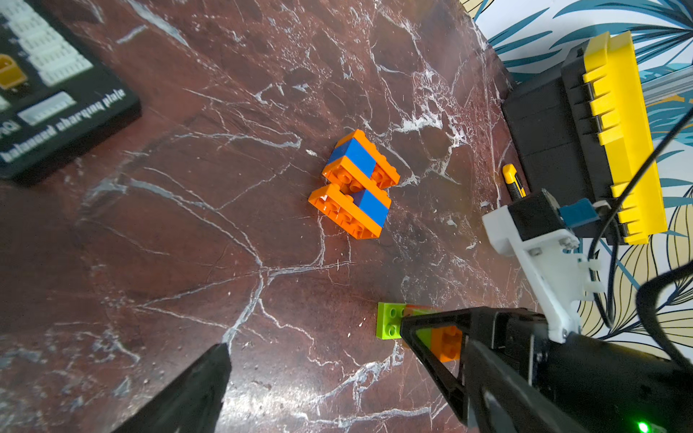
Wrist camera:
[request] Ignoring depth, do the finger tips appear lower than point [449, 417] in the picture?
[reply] no
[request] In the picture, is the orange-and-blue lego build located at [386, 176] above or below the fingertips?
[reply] above
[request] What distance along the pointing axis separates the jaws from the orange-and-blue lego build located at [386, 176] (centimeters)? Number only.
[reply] 16.9
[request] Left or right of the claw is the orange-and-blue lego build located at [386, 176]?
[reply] right
